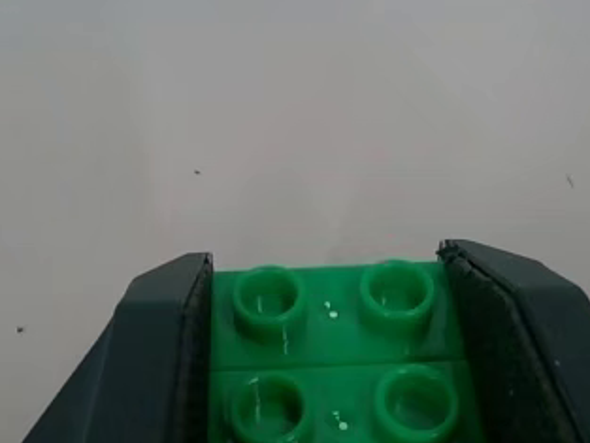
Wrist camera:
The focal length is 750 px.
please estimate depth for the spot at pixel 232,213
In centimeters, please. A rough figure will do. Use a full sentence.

The camera is separated from the spot at pixel 232,213 by 15 centimeters.

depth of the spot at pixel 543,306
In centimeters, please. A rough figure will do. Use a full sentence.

Looking through the camera, the spot at pixel 543,306 is about 8 centimeters away.

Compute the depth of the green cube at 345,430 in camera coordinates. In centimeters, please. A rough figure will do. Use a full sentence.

In camera coordinates, the green cube at 345,430 has a depth of 8 centimeters.

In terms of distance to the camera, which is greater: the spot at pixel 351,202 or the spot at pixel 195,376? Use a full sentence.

In this photo, of the spot at pixel 351,202 and the spot at pixel 195,376, the more distant one is the spot at pixel 351,202.

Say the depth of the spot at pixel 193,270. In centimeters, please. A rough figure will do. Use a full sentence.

The spot at pixel 193,270 sits 9 centimeters from the camera.

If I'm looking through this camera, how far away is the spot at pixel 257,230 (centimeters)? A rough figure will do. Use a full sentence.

The range from the camera to the spot at pixel 257,230 is 14 centimeters.

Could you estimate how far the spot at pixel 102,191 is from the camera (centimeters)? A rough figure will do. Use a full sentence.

The spot at pixel 102,191 has a depth from the camera of 15 centimeters.

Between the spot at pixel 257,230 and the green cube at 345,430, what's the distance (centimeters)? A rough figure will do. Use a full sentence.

The Euclidean distance from the spot at pixel 257,230 to the green cube at 345,430 measures 7 centimeters.

